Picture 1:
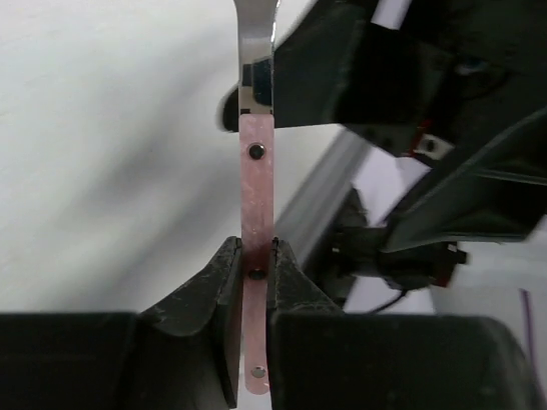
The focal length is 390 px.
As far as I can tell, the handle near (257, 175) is thirteen centimetres from the camera.
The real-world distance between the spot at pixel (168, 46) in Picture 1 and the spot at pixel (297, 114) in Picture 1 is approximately eighteen centimetres.
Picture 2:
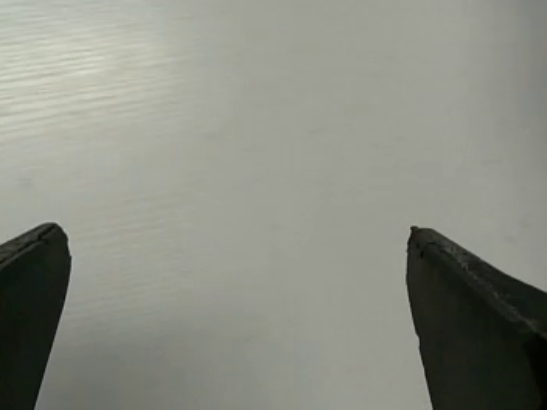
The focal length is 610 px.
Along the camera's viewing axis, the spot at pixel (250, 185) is thirty-five centimetres out.
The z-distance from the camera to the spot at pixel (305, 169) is thirty-six centimetres.
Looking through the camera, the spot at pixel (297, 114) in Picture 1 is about eighteen centimetres away.
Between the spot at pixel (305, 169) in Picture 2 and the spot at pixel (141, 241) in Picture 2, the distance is eleven centimetres.
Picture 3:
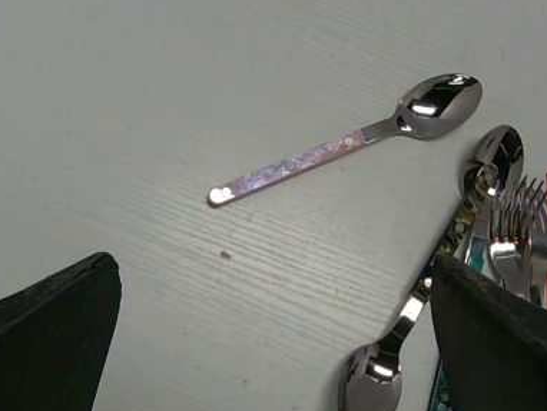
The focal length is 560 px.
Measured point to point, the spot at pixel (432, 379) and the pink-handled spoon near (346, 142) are seventeen centimetres apart.
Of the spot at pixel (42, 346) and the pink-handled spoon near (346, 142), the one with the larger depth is the pink-handled spoon near (346, 142).
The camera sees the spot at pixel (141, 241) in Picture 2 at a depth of thirty-three centimetres.
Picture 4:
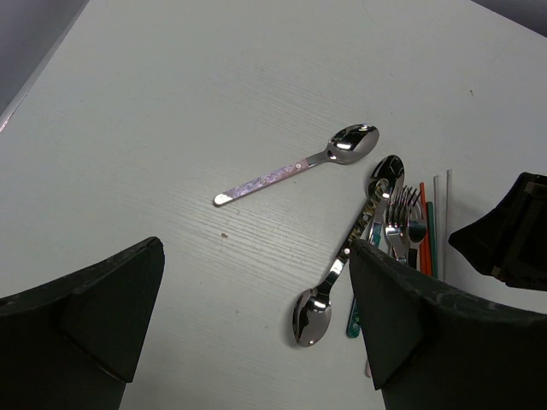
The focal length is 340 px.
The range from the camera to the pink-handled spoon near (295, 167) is thirty-eight centimetres.
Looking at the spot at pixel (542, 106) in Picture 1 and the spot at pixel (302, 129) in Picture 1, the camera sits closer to the spot at pixel (542, 106) in Picture 1.
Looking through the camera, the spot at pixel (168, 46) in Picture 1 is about thirty centimetres away.
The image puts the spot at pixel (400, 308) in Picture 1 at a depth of sixty-three centimetres.
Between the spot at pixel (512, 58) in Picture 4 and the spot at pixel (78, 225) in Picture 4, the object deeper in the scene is the spot at pixel (512, 58) in Picture 4.
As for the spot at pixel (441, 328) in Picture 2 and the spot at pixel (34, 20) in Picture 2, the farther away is the spot at pixel (34, 20) in Picture 2.
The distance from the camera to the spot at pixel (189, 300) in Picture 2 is thirty-four centimetres.
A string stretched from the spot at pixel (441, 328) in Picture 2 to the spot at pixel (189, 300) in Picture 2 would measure twenty-three centimetres.
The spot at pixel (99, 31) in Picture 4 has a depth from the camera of thirty-nine centimetres.
